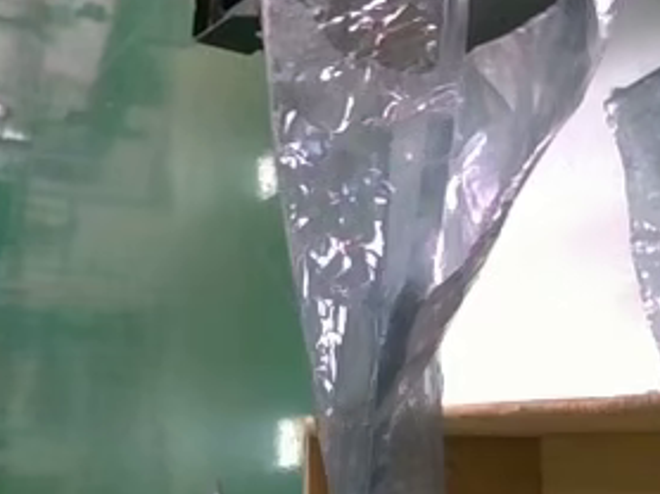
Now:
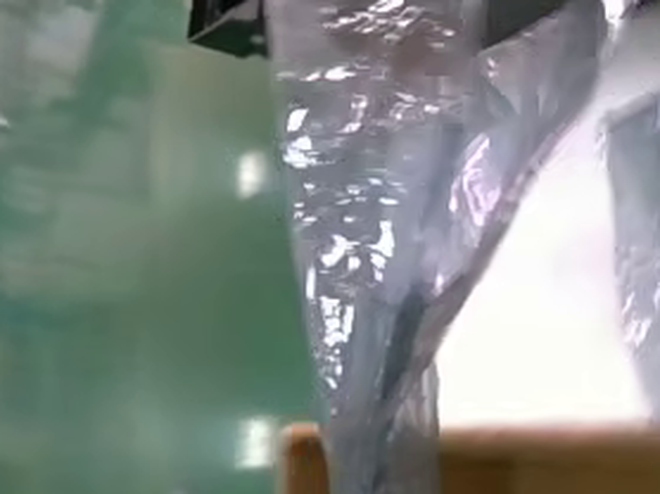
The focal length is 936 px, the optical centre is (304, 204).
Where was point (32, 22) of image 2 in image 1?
[44, 36]
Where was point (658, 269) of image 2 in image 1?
out of view
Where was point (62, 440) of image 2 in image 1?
[95, 449]
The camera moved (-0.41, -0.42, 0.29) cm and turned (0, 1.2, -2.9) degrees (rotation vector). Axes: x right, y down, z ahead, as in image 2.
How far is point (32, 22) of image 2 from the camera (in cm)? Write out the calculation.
Match in image 1: (44, 36)
Lens distortion: small
Corrected for the turn = (44, 36) rotated by (0, -1.2, 2.9) degrees = (32, 21)
Shift in y = 21 − 22 = -1 px, too small to triangulate
Depth ≈ 462.9 cm
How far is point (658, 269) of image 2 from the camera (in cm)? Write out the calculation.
Match in image 1: out of view, so can't triangulate
Depth ≈ 45.6 cm
